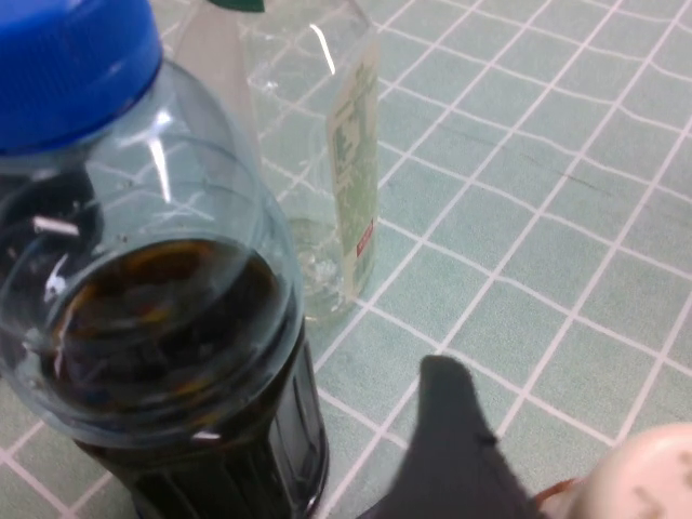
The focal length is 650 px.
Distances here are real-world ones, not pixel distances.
Input: How far from the spot at column 584, row 308 is the spot at column 542, row 198?
Output: approx. 6.8 centimeters
Input: Give me the depth of the spot at column 584, row 308.
Output: approx. 28.8 centimeters
Input: What's the depth to the spot at column 418, row 347?
Output: approx. 28.1 centimeters
Input: what is distance between the spot at column 418, row 347 and the spot at column 154, row 71
Output: approx. 19.1 centimeters
